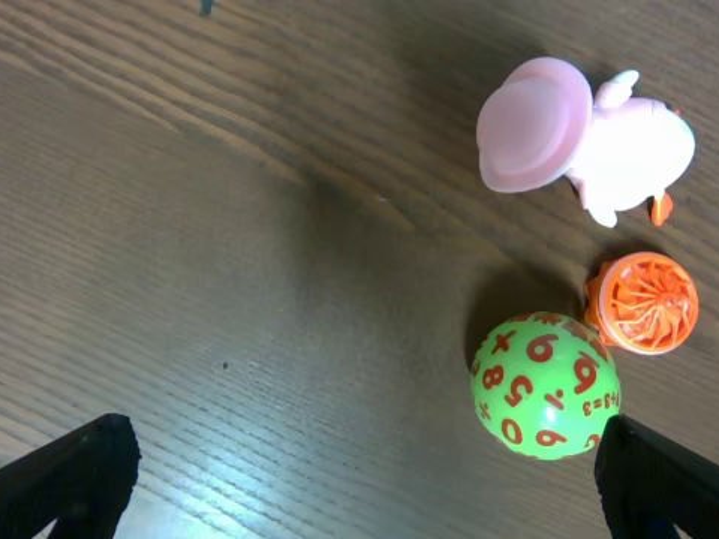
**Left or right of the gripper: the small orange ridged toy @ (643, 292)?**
right

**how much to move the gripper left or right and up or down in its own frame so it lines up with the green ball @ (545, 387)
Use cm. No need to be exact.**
8 right; 6 down

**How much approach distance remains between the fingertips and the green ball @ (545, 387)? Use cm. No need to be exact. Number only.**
9

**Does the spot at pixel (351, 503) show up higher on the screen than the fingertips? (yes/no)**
No

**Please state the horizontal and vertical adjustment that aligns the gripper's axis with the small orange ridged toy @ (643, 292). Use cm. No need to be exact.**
14 right; 5 down

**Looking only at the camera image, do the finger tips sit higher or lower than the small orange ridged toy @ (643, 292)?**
Lower

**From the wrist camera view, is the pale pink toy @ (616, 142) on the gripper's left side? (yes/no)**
No

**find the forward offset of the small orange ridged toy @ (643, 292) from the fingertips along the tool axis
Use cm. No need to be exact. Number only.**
14

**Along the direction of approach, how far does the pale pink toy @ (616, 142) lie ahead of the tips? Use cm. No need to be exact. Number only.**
17

